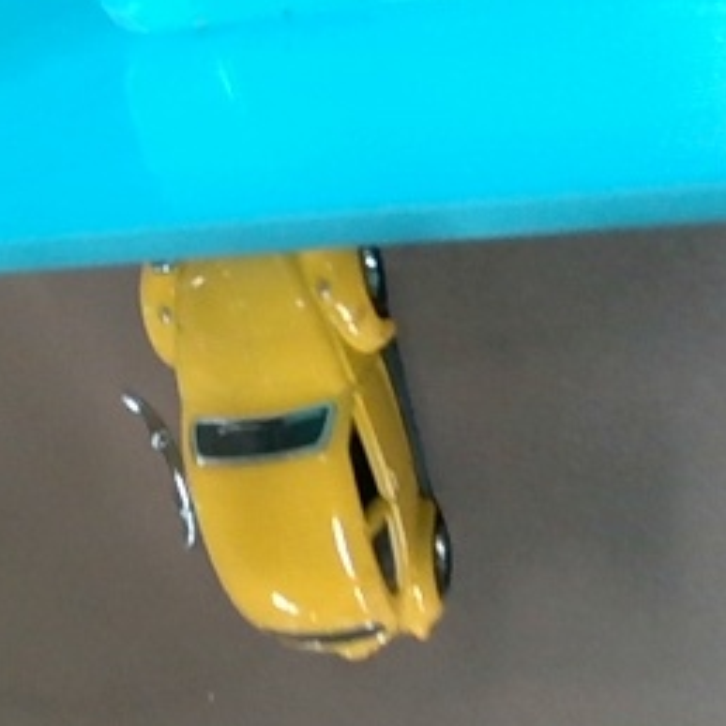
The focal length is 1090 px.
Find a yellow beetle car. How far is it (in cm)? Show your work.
Pixel: (302, 488)
Opposite edges: (178, 480), (411, 424)
Span in the image = √((411 − 178)² + (480 − 424)²) = 240 px
Real span ≈ 5.0 cm
Distance = focal length × real span / span in the image = 1090 × 5.0 / 240 = 22.7 cm
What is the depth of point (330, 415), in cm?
21.1
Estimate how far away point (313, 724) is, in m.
0.29
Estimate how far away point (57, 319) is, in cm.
24.8
